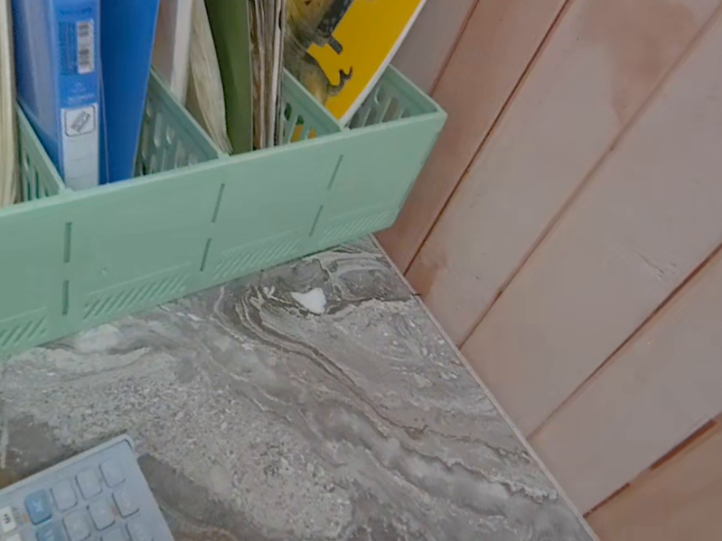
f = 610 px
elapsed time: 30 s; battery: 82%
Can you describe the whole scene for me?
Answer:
A mint-green divided organizer holding blue binders, papers and a yellow-covered item stands on a grey, swirly marble-patterned surface. Pinkish-brown panels run diagonally along the right side. The corner of a light-coloured device with grey and blue buttons shows at the bottom left.
the depth at the file holder at pixel x=142, y=270?
Answer:
I'd estimate 29.7cm.
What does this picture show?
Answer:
A green plastic organizer filled with binders and papers sits on a grey marbled surface beside a wood-panelled wall, with part of a keypad device at the lower left.
So how far away from us is the spot at x=501, y=425 in this picture?
Answer:
Estimated at 37.4cm.
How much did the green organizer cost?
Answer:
The photo can't tell me its price.
distance the spot at x=237, y=389 and the file holder at pixel x=142, y=270
Answer:
7.8cm or so.
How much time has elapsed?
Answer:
30 seconds
